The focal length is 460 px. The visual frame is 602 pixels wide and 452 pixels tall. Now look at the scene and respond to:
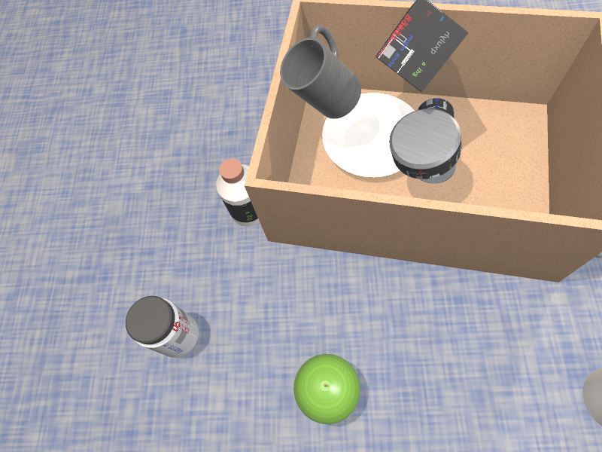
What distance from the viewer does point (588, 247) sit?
507 mm

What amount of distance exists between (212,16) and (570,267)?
73.5 cm

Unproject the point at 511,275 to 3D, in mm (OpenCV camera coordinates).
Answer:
(284, 67, 624)

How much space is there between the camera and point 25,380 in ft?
2.07

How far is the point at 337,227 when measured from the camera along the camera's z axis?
586 millimetres

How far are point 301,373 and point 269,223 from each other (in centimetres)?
19.5

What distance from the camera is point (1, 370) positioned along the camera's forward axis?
64.0cm

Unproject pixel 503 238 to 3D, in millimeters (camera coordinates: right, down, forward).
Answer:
(230, 14, 525)

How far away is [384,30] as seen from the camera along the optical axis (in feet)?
2.14

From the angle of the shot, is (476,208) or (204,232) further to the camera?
(204,232)

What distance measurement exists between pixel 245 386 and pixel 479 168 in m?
0.46

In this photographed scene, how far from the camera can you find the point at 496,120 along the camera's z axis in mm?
722

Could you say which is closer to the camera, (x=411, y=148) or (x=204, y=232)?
(x=411, y=148)

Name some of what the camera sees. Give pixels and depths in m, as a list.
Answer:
- bottle (235,192): 0.609 m
- mug (330,80): 0.566 m
- jar (162,326): 0.534 m
- plate (365,135): 0.729 m

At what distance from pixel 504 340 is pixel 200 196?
477 millimetres

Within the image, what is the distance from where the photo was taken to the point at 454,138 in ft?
1.79

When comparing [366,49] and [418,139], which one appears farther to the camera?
[366,49]

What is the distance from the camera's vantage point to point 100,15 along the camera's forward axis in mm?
907
